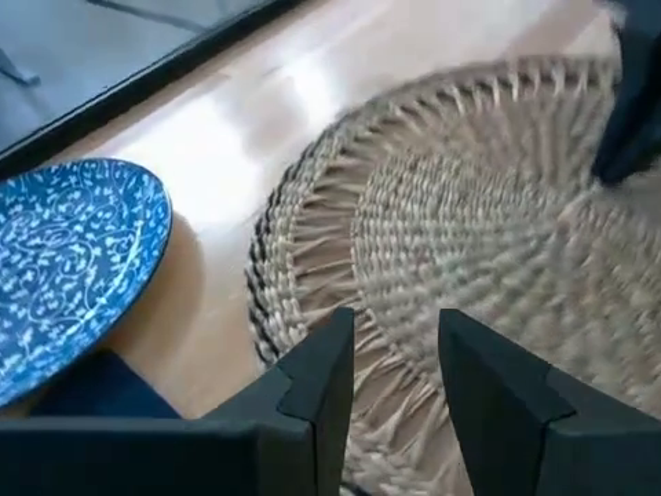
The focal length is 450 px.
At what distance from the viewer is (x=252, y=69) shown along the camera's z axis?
18.49 inches

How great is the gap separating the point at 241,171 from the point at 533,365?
31.2 cm

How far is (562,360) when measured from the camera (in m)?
0.205

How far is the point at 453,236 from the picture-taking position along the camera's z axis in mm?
261

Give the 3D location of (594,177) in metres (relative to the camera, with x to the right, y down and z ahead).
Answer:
(0.154, -0.041, 0.252)

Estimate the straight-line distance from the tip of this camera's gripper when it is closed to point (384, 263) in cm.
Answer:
15.1

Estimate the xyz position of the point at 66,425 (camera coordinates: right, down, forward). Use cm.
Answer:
(-2.1, 1.4, 3.6)

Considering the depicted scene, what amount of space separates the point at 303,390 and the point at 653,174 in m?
0.292

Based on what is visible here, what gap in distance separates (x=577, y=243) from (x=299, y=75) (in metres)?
0.312

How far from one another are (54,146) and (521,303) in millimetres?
427

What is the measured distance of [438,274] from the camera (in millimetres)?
248

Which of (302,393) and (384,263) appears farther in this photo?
(384,263)

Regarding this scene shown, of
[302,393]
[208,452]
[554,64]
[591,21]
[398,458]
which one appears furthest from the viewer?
[591,21]

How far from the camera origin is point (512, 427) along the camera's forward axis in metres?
0.065

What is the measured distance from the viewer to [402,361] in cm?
22.1

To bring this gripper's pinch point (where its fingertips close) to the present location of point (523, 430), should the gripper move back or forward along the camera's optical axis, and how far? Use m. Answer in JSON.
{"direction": "back", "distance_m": 0.047}

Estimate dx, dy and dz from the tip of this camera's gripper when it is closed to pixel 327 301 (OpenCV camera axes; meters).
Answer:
(-0.017, 0.010, 0.141)

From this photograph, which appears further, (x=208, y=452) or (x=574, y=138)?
(x=574, y=138)

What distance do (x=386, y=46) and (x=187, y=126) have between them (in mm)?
211

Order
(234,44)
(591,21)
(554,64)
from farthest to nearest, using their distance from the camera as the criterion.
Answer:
(234,44) > (591,21) > (554,64)

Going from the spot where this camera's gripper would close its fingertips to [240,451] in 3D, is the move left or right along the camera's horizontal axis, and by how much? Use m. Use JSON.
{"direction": "left", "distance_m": 0.023}

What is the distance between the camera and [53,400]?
0.244 m

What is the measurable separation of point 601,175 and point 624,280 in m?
0.063

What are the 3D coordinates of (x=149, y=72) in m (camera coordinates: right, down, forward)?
(-0.190, -0.184, 0.477)

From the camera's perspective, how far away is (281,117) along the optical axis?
0.398 m

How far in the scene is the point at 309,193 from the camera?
302mm

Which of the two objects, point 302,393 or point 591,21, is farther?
point 591,21
